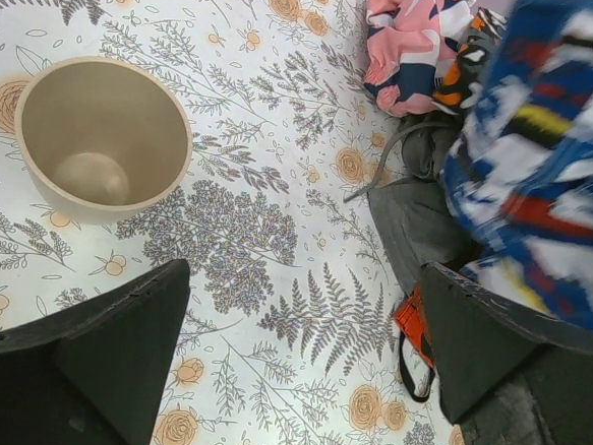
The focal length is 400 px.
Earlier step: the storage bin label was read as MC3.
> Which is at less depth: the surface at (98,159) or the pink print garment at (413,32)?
the surface at (98,159)
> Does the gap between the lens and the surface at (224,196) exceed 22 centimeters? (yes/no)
yes
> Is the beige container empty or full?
The beige container is empty.
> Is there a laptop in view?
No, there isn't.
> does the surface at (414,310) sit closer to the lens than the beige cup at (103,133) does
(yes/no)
no
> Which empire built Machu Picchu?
The Inca Empire
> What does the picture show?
A gripper is over a white cloth printed with ferns and flowers, with a beige container on the left and colorful fabric items on the right.
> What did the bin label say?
MC3
